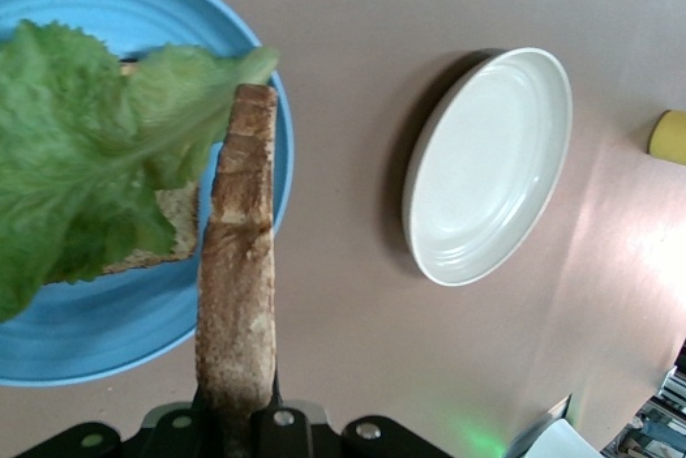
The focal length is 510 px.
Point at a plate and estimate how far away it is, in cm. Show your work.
Pixel: (489, 152)
Endpoints: (429, 277), (542, 51)
Apparent size = sqrt((542 - 429)**2 + (277 - 51)**2) = 253 px
True size ~ 19.3 cm
Distance from the camera = focal length * true size / apparent size = 510 * 19.3 / 253 = 38.9 cm
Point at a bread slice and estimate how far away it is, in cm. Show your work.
Pixel: (235, 328)
Endpoints: (200, 290), (273, 290)
Apparent size = 273 - 200 = 73 px
True size ~ 1.9 cm
Distance from the camera = focal length * true size / apparent size = 510 * 1.9 / 73 = 13.3 cm
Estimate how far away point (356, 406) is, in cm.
45.1
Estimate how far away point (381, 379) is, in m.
0.460
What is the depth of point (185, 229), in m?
0.265
